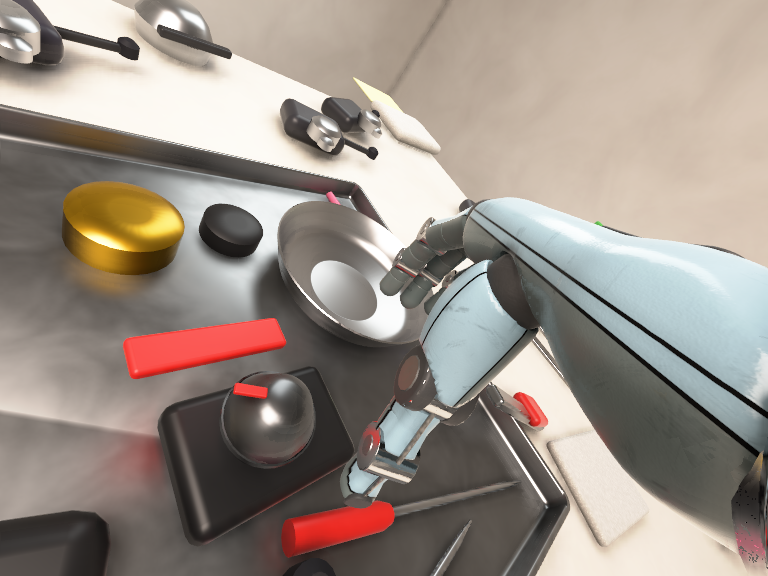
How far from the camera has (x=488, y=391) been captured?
387 mm

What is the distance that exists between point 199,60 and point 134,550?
712mm

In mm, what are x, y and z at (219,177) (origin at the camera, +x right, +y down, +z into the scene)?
(-215, -144, 454)

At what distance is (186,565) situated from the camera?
211 millimetres

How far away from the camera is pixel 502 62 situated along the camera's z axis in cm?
203.7

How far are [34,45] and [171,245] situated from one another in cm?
27.2

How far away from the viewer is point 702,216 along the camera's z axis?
4.920ft

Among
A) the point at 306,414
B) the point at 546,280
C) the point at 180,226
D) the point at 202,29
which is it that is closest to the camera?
the point at 546,280

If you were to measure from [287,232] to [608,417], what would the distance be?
39.2 cm

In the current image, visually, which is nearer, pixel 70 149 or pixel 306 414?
pixel 306 414

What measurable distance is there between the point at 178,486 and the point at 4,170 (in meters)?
0.309

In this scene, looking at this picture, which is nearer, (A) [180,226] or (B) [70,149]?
(A) [180,226]

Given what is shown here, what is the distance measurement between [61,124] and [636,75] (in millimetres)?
2137

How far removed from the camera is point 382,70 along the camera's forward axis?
7.984 feet

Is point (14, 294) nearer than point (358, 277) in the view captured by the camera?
Yes

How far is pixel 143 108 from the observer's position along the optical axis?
462 millimetres

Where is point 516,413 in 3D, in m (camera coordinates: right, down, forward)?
(0.158, 0.149, 0.414)

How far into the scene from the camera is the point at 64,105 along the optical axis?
0.388 metres

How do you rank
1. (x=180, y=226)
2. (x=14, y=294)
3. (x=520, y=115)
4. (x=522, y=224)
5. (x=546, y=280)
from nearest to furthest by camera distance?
(x=546, y=280) < (x=522, y=224) < (x=14, y=294) < (x=180, y=226) < (x=520, y=115)

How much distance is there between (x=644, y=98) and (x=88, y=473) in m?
2.200

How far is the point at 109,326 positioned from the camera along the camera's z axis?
0.883 ft

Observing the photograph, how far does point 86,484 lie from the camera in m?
0.208

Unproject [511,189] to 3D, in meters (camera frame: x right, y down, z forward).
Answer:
(0.750, -0.580, 2.047)
